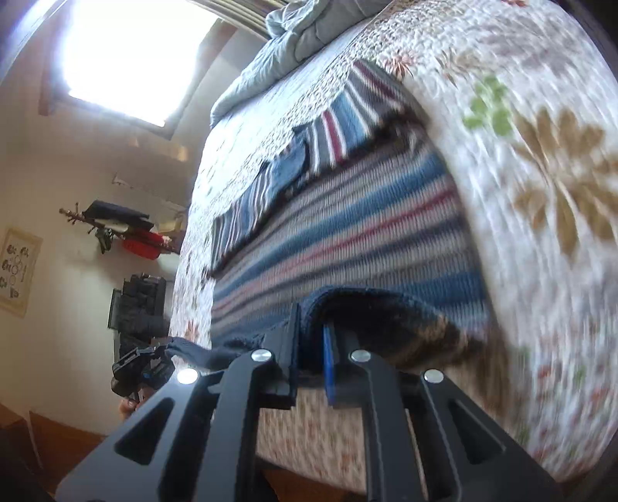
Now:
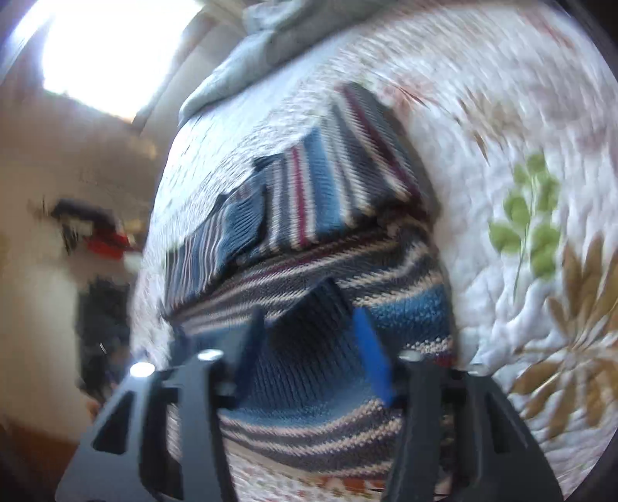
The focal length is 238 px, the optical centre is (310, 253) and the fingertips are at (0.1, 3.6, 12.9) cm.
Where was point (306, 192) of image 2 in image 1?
[338, 132]
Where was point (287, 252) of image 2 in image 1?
[325, 174]
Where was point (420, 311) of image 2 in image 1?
[425, 171]
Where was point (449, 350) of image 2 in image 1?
[451, 190]
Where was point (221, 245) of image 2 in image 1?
[270, 189]
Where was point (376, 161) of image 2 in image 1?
[382, 98]
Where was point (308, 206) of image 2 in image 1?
[340, 138]
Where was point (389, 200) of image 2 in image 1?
[393, 114]
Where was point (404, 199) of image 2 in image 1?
[402, 112]
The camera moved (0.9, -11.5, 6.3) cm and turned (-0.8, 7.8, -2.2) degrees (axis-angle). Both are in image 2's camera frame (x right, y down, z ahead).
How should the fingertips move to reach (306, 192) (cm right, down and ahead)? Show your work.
In image 1: (338, 132)
Lens distortion: too large to triangulate
Depth by eye ~ 25.4 cm
Right of the camera ~ -0.4 cm
Down from the camera ~ -6.7 cm
Offset = (right, down, depth) - fingertips = (-0.4, -6.7, 25.4) - (0.1, 3.6, 12.9) = (-0.5, -10.3, 12.5) cm
If I closed now, would that point be between the fingertips? no
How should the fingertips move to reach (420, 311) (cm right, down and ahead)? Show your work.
In image 1: (425, 171)
Lens distortion: too large to triangulate
Depth by eye ~ 14.2 cm
Right of the camera ~ 7.3 cm
Down from the camera ~ 3.8 cm
Offset = (right, down, depth) - fingertips = (7.3, 3.8, 14.2) - (0.1, 3.6, 12.9) = (7.2, 0.2, 1.3) cm
If I closed now, would that point be between the fingertips? no
